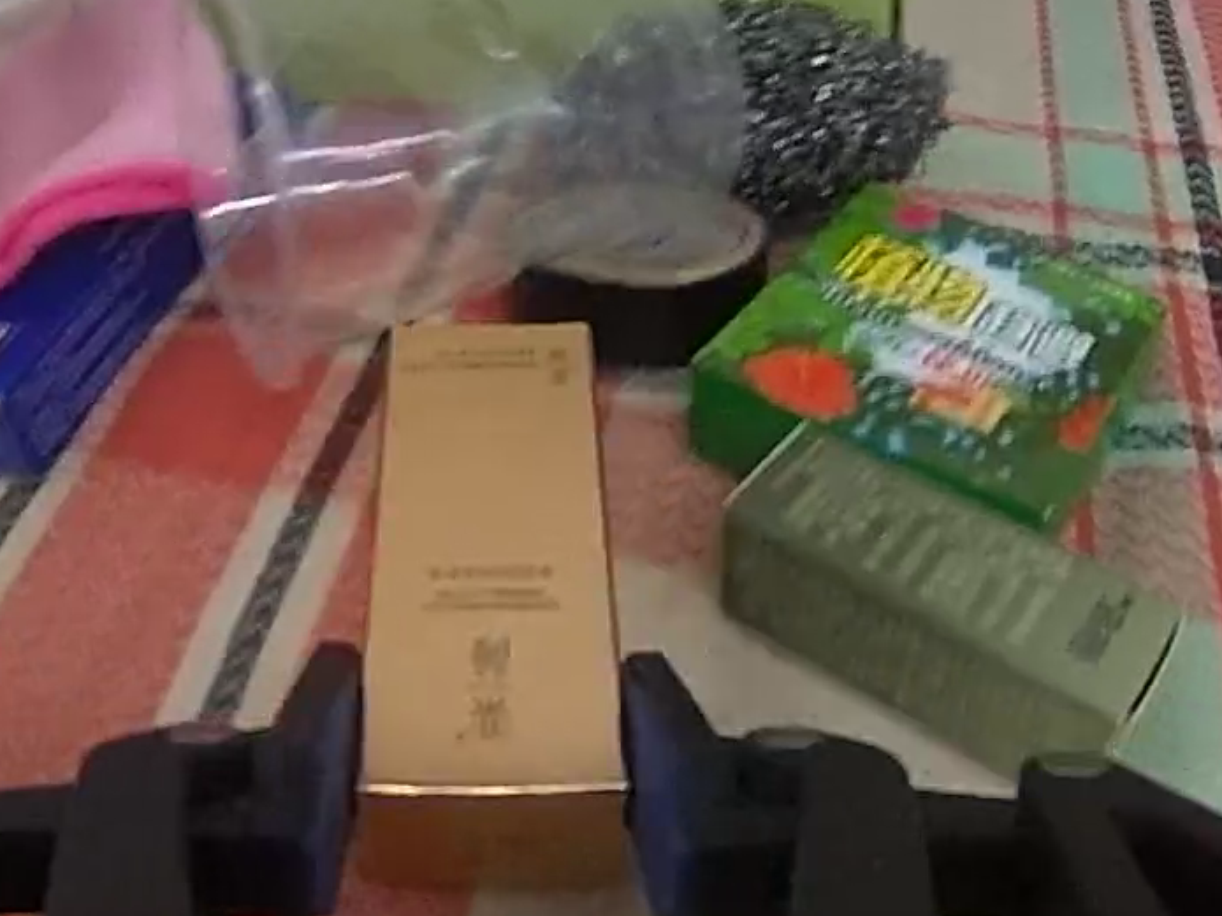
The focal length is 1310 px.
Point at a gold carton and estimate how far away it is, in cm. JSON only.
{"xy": [494, 544], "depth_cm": 14.5}
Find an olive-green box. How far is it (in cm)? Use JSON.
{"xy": [946, 610], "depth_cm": 15.2}
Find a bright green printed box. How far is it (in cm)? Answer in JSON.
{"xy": [927, 348], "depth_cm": 19.5}
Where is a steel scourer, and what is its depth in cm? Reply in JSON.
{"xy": [832, 92], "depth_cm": 22.2}
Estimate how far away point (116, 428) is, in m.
0.222
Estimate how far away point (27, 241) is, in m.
0.218
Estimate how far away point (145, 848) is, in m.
0.077
